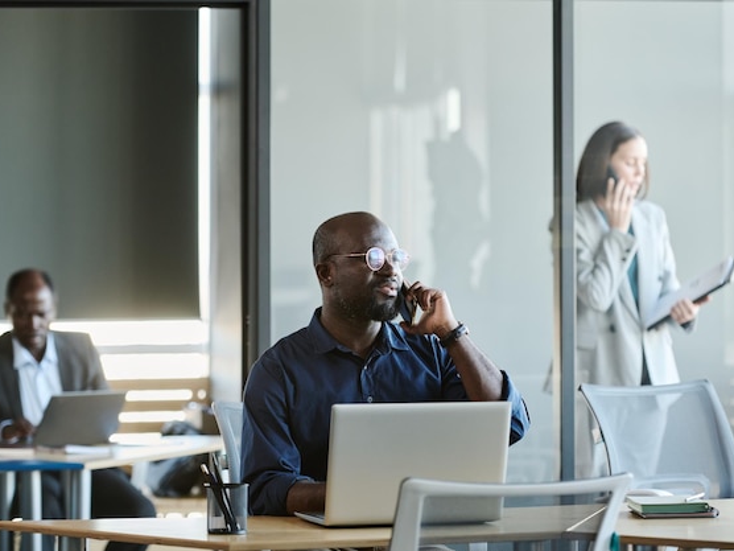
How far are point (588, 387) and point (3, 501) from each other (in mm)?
2869

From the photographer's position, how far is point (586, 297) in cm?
815

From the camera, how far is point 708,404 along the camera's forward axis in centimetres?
641

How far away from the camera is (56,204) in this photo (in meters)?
12.2

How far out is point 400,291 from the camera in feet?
17.6

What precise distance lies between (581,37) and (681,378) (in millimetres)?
1452

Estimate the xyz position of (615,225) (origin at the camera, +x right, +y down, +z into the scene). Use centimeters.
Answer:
(101, -20, 850)

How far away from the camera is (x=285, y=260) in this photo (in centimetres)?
758

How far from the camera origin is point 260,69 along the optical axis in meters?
7.53

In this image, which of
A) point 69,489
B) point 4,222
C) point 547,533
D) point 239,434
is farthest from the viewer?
point 4,222

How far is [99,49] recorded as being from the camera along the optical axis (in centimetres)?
1225

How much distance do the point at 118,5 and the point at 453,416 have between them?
3.47 m

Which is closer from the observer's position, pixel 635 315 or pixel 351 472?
pixel 351 472

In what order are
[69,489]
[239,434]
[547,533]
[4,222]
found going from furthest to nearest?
[4,222] → [69,489] → [239,434] → [547,533]

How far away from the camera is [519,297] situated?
7942 millimetres

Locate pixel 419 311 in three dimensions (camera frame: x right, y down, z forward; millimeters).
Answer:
(188, 128, 7546)

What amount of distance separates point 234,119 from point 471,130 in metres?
4.47

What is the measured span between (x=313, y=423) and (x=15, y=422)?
133 inches

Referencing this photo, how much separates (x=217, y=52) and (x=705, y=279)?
15.2ft

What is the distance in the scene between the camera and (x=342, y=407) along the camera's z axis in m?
4.18

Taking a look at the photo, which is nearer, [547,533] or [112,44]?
[547,533]

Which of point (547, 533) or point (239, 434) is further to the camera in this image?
point (239, 434)

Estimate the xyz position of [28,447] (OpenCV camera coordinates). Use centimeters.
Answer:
(-128, 65, 789)
